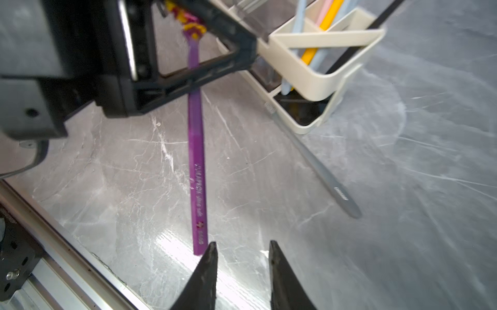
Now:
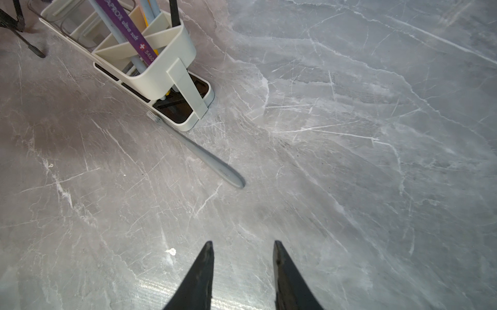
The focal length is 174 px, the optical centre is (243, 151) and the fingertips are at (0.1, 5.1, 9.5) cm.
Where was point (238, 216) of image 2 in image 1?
[346, 246]
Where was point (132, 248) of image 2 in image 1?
[226, 233]
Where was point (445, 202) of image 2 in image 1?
out of view
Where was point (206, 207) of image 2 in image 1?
[311, 222]
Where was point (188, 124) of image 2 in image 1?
[307, 128]
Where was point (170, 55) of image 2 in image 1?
[357, 60]
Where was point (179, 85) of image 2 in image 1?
[337, 92]
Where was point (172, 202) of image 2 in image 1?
[274, 203]
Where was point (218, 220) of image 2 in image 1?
[322, 242]
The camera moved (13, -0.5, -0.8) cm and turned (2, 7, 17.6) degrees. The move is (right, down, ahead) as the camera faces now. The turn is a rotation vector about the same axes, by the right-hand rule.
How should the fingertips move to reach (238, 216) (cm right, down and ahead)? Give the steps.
Same point in image 1: (346, 246)
Lens distortion: small
Corrected for the turn = (346, 246) rotated by (-2, -7, -17.6) degrees = (344, 216)
Shift in x = 344 - 238 = 106 px
Pixels from centre = 344 - 243 = 101 px
Depth = (focal length × move right - pixels from centre × move ahead) / shift = (174 × 13 - 101 × (-0.8)) / 106 = (2262 - (-80.8)) / 106 = 2342.8 / 106 = 22.1 cm
Right of the camera ≈ -0.6 cm
Down from the camera ≈ 7.7 cm
Offset = (right, down, depth) - fingertips = (-0.6, 7.7, 22.1) - (0.1, 5.1, 9.5) = (-0.7, 2.6, 12.6) cm
Would closing now pinch that exact spot? no
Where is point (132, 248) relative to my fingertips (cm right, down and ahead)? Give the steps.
Same point in image 1: (226, 233)
Lens distortion: small
Corrected for the turn = (226, 233) rotated by (-2, -7, -17.6) degrees = (232, 246)
Shift in x = 232 - 132 = 100 px
Pixels from centre = 232 - 243 = -11 px
Depth = (focal length × move right - pixels from centre × move ahead) / shift = (174 × 13 - (-11) × (-0.8)) / 100 = (2262 - 8.8) / 100 = 2253.2 / 100 = 22.5 cm
Right of the camera ≈ -14.2 cm
Down from the camera ≈ 11.7 cm
Offset = (right, down, depth) - fingertips = (-14.2, 11.7, 22.5) - (0.1, 5.1, 9.5) = (-14.3, 6.6, 13.0) cm
Would closing now pinch that exact spot? no
